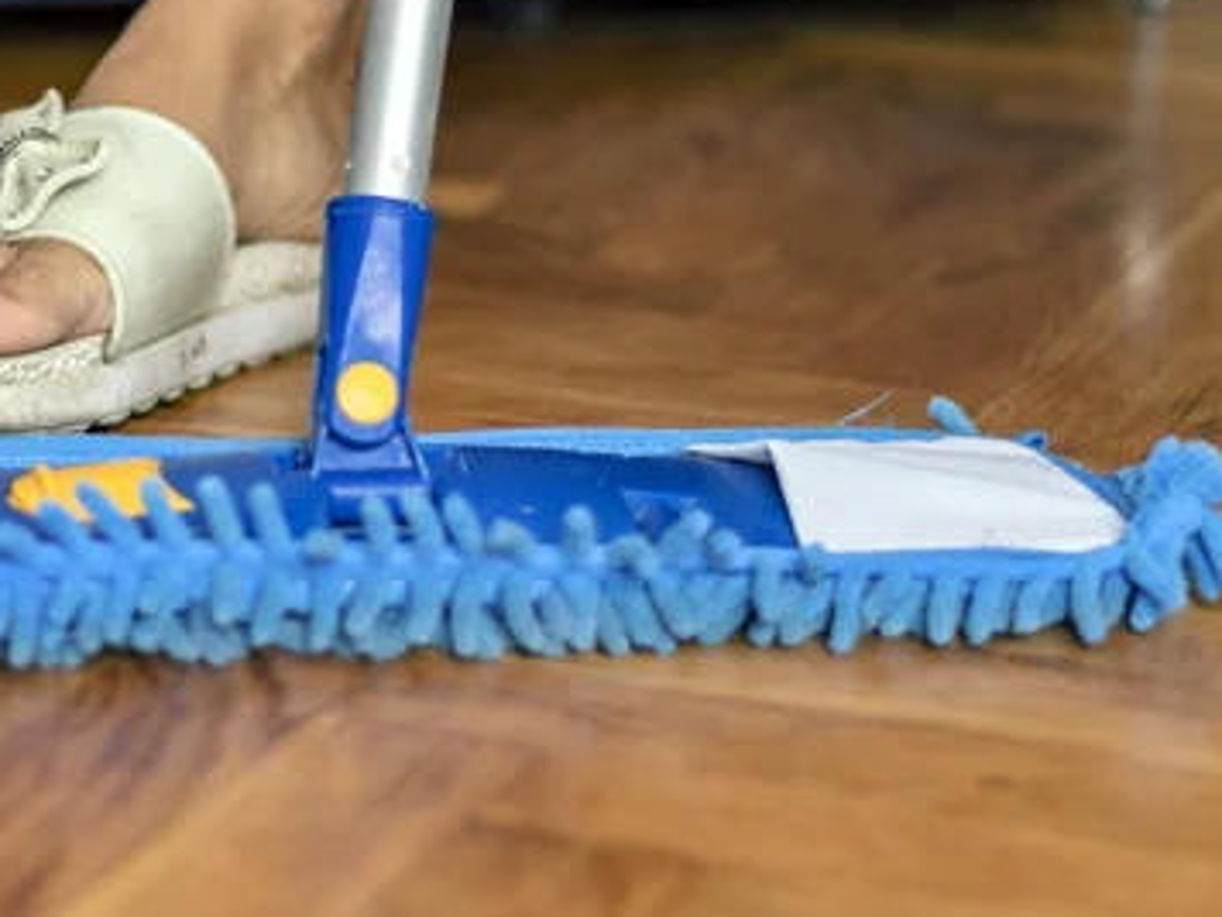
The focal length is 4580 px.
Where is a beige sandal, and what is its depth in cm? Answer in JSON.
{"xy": [108, 221], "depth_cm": 132.4}
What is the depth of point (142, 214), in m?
1.335
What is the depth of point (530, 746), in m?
1.092
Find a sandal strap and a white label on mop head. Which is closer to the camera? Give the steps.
Sandal strap: pixel (73, 204), depth: about 132.8 cm
White label on mop head: pixel (931, 496), depth: about 114.3 cm
Depths: 114.3 < 132.8
Closer to the camera: white label on mop head
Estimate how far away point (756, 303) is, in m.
1.485
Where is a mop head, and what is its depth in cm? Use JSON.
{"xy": [320, 582], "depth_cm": 111.4}
